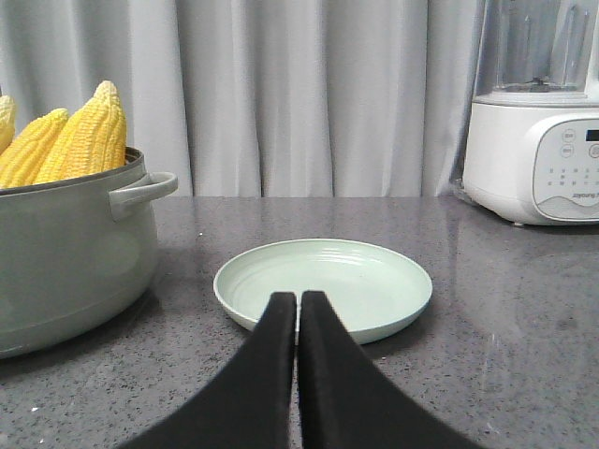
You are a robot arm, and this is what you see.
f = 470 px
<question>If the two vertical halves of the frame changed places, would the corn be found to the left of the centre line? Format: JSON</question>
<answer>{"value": "no"}</answer>
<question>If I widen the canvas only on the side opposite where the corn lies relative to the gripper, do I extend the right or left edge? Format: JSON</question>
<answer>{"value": "right"}</answer>
